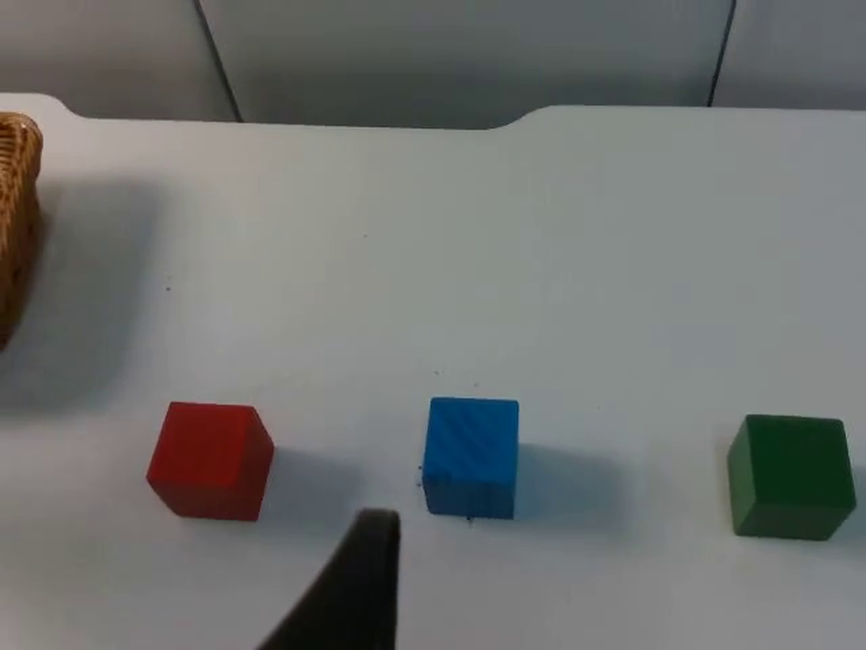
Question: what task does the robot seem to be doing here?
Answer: probably picking up coloured blocks

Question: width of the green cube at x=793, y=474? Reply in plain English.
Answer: Best guess: 63 millimetres.

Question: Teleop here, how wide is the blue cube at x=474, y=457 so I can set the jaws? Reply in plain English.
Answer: About 49 millimetres, judging by the image.

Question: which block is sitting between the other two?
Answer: the blue one

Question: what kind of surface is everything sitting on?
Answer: a plain white tabletop

